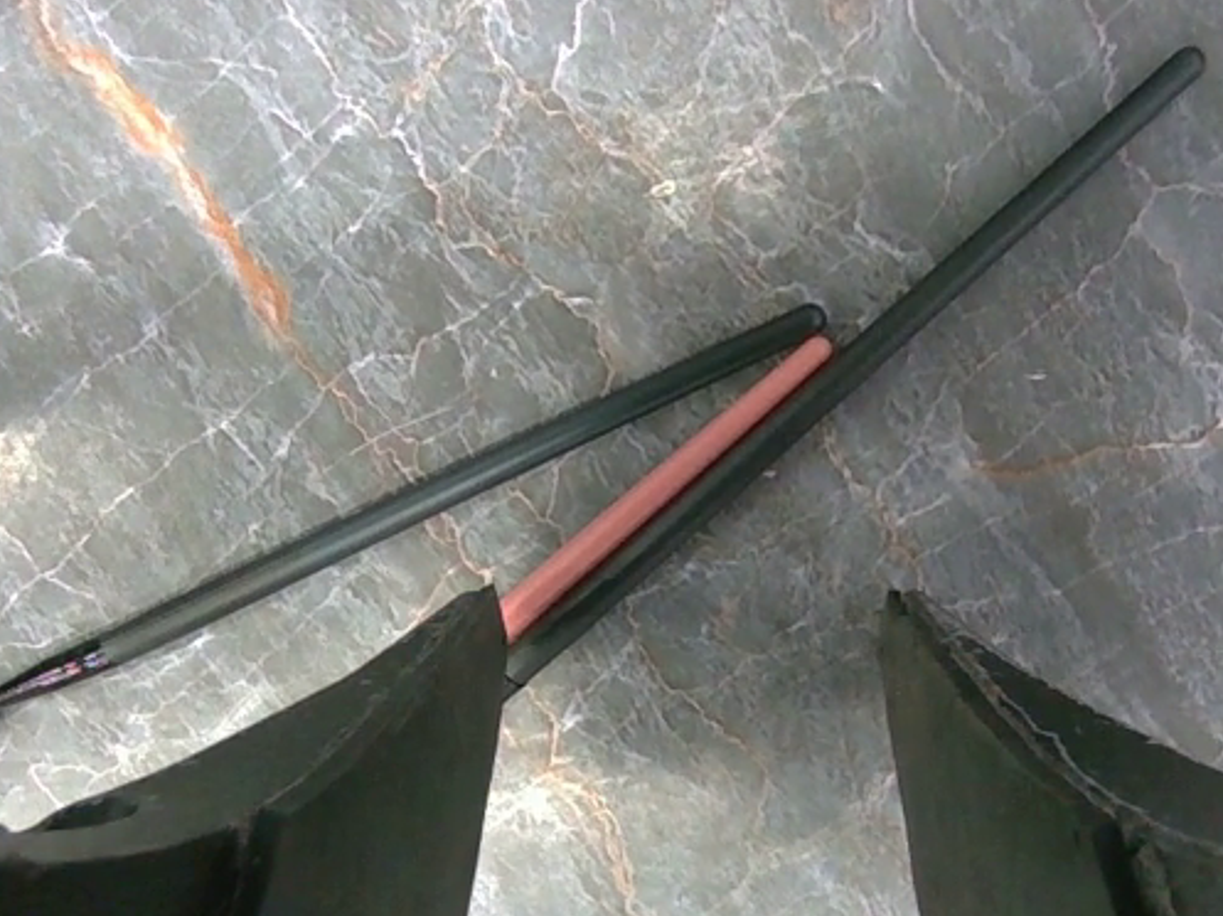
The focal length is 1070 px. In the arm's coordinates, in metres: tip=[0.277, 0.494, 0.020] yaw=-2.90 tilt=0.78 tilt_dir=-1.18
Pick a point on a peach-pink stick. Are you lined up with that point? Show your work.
Peach-pink stick: pixel (650, 493)
Spot straight below the gripper: (699, 596)
Offset right in the picture ≈ -0.007 m
Offset up in the picture ≈ 0.015 m
Picture right, in the arm's axes = (cos(yaw), sin(yaw)) = (cos(-2.90), sin(-2.90)) = (-0.971, -0.239)
Picture up, in the arm's axes = (-sin(yaw), cos(yaw)) = (0.239, -0.971)
Move = offset right · picture right + offset up · picture up = -0.007 · (-0.971, -0.239) + 0.015 · (0.239, -0.971) = (0.010, -0.013) m
New position = tip + move = (0.277, 0.494) + (0.010, -0.013) = (0.287, 0.481) m
Length of the move = √(0.010² + (-0.013)²) = 0.016 m
Lined up (within 0.02 m)? 0.016 < 0.02, so yes
